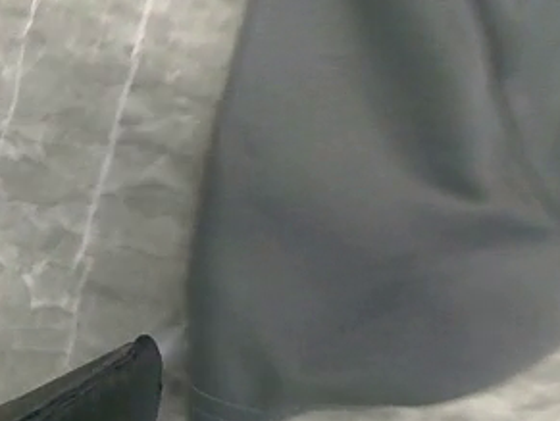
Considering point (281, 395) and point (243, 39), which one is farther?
point (281, 395)

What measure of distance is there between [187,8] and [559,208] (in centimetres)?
12.7

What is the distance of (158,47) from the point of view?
0.623 feet

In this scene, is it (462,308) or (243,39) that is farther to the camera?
(462,308)

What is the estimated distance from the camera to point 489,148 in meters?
0.22

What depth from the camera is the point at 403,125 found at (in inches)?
8.34

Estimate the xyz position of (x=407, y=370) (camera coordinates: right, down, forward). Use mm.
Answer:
(40, 50, 230)

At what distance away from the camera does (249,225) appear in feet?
0.68

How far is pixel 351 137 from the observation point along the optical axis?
0.21 meters

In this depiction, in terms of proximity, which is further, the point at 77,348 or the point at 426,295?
the point at 426,295

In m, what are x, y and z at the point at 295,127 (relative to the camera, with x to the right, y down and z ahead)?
(0.005, -0.022, 0.203)

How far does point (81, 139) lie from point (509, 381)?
0.503 feet

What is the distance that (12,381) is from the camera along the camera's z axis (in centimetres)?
19.8

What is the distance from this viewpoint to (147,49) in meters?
0.19

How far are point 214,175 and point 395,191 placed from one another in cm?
5.2

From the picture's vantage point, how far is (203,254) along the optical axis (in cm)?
20.4

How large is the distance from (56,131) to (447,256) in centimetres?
11.3

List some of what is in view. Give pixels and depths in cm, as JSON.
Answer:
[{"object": "sleeve", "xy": [370, 289], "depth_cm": 22.0}]
